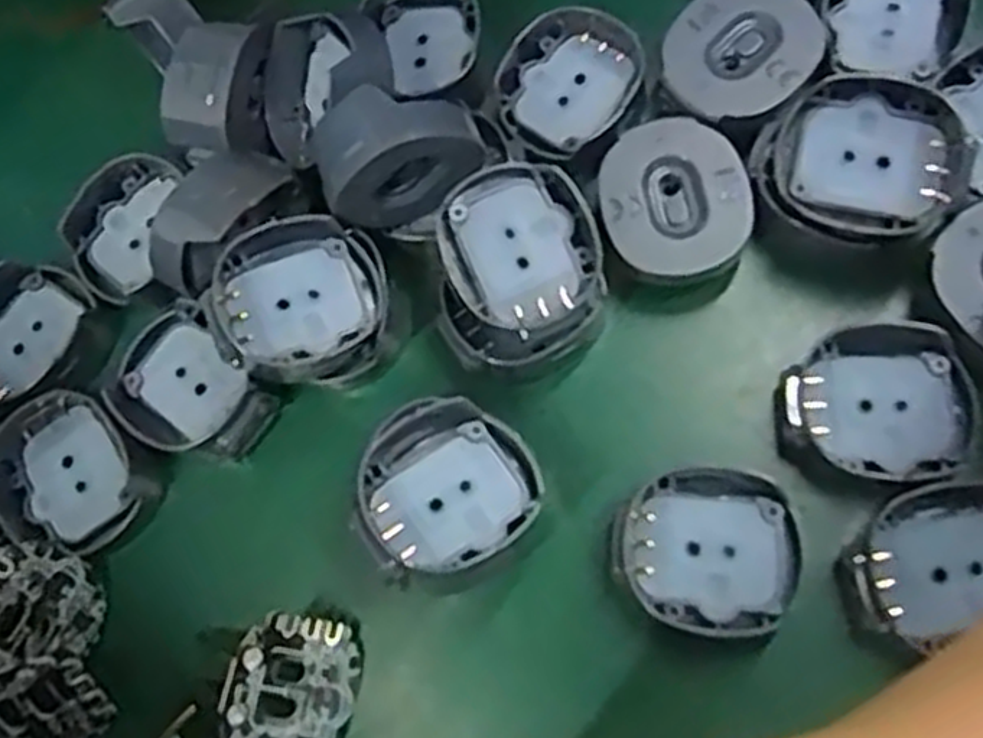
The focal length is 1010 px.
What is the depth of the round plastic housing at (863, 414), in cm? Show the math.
Edges: (774, 404), (977, 404)
Actual size ≈ 3.2 cm
Size in the image = 977 - 774 = 203 px
Depth = focal length · actual size / size in the image = 1010 · 3.2 / 203 = 15.9 cm
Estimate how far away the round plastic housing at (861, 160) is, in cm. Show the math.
Edges: (750, 160), (972, 160)
Actual size ≈ 3.6 cm
Size in the image = 972 - 750 = 222 px
Depth = focal length · actual size / size in the image = 1010 · 3.6 / 222 = 16.4 cm
